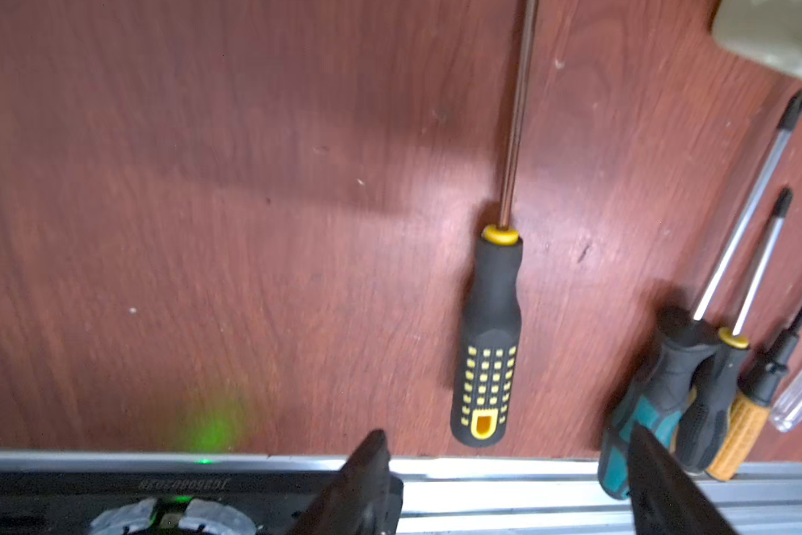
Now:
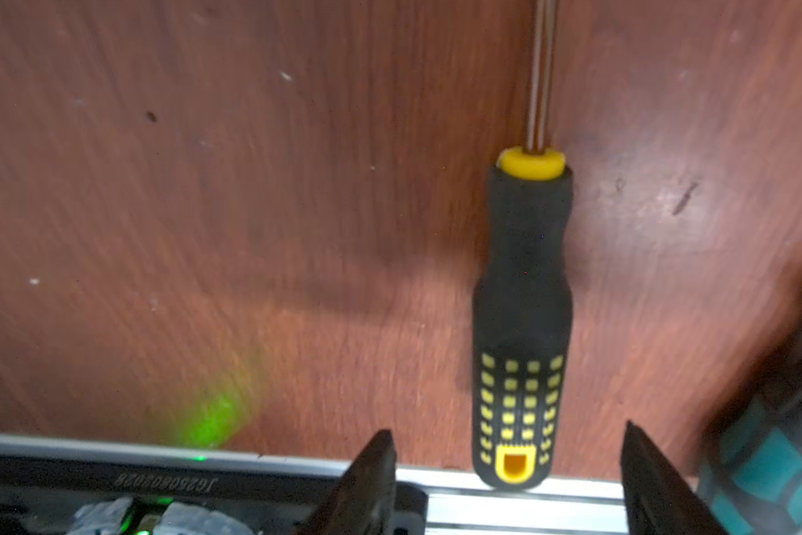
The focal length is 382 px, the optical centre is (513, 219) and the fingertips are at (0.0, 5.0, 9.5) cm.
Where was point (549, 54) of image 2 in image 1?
[512, 176]
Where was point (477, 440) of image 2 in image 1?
[459, 409]
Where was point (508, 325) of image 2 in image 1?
[485, 327]
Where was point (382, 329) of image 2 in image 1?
[390, 341]
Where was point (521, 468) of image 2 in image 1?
[488, 427]
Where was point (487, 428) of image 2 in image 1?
[467, 398]
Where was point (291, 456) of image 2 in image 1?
[296, 454]
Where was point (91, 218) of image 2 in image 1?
[199, 264]
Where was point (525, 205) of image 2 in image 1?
[497, 259]
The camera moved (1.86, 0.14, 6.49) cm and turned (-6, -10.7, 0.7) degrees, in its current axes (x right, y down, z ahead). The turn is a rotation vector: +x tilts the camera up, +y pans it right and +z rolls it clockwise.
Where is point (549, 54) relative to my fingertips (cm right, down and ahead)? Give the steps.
Match in image 1: (512, 176)
Lens distortion: small
Without the rotation = (512, 176) rotated by (6, 10.7, -0.7) degrees = (584, 133)
Disparity in y = 133 - 54 = 79 px
Pixels from centre = 133 - 219 = -86 px
Depth = (focal length × move down - pixels from centre × move ahead) / disparity = (382 × 0.14 - (-86) × 6.49) / 79 = (53.48 - (-558.14)) / 79 = 611.62 / 79 = 7.7 cm
Right of the camera ≈ 0.7 cm
Down from the camera ≈ -3.1 cm
From the fingertips = (right, down, depth) - fingertips = (0.7, -3.1, 7.7) - (0.0, 5.0, 9.5) = (0.7, -8.1, -1.8) cm
Is that point where the fingertips would close? no
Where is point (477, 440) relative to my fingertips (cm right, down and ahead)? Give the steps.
Match in image 1: (459, 409)
Lens distortion: small
Without the rotation = (459, 409) rotated by (6, 10.7, -0.7) degrees = (534, 360)
Disparity in y = 360 - 440 = -80 px
Pixels from centre = 360 - 219 = 141 px
Depth = (focal length × move down - pixels from centre × move ahead) / disparity = (382 × 0.14 - 141 × 6.49) / (-80) = (53.48 - 915.09) / (-80) = -861.61 / (-80) = 10.8 cm
Right of the camera ≈ -1.0 cm
Down from the camera ≈ 5.8 cm
From the fingertips = (right, down, depth) - fingertips = (-1.0, 5.8, 10.8) - (0.0, 5.0, 9.5) = (-1.0, 0.8, 1.3) cm
Is that point where the fingertips would close? maybe
